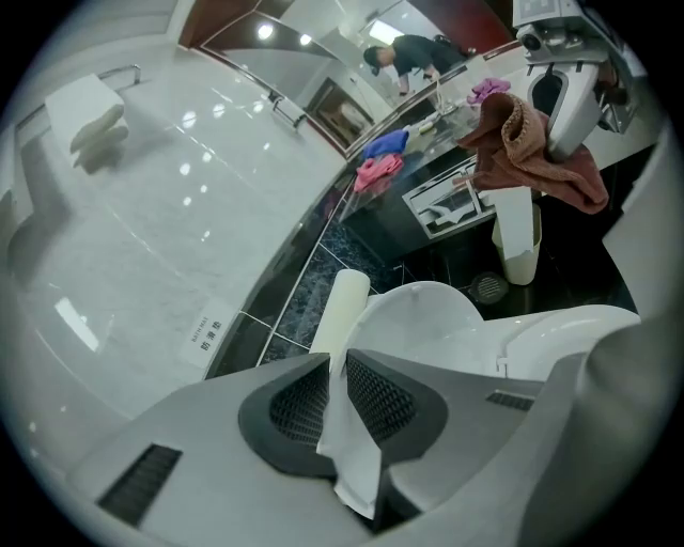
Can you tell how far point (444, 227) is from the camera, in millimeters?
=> approximately 389 mm
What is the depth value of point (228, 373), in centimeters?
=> approximately 18.8 cm
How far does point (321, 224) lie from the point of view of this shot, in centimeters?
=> approximately 41.1 cm
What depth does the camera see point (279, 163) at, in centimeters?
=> approximately 37.1 cm
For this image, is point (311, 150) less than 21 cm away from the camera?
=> no
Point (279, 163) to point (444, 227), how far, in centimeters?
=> approximately 47.5 cm
